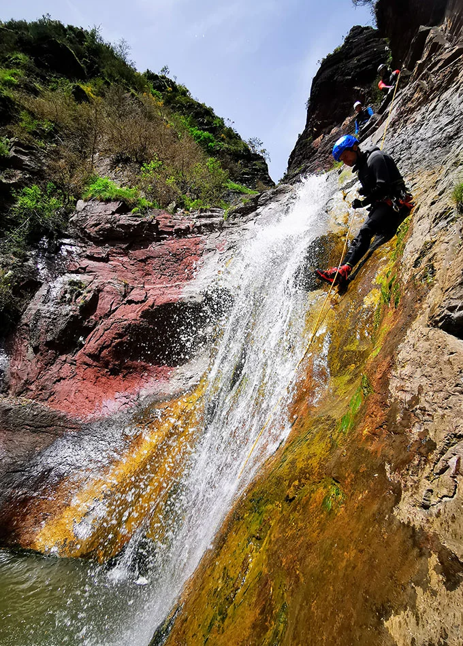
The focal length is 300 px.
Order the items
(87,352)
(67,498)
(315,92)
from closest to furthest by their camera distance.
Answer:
(67,498)
(87,352)
(315,92)

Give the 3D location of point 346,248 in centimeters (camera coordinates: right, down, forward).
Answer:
(219, -142, 566)

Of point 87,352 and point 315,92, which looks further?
point 315,92

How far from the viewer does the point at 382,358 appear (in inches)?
103

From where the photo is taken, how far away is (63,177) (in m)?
8.72

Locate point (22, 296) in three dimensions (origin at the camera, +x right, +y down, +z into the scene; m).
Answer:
(-4.48, -0.56, 6.38)

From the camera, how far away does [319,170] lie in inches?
577

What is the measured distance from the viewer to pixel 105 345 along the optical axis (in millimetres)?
5832

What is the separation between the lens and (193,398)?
5.42 m

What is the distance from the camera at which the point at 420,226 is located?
3318 millimetres

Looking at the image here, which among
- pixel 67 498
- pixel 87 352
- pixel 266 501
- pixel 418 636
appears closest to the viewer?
pixel 418 636

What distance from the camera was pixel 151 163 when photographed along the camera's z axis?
1059cm

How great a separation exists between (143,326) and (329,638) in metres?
5.30

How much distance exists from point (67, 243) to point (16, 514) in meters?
5.62

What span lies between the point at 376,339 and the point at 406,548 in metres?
2.05

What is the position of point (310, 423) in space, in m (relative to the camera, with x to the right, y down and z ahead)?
(0.83, 1.07, 3.15)

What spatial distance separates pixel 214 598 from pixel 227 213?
8329 millimetres

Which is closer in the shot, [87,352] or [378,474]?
[378,474]

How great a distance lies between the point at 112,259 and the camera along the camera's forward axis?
7086mm

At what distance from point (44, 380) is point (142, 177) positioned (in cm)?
720

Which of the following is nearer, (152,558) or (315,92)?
(152,558)

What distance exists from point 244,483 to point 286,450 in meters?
0.82

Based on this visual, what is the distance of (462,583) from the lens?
1200mm
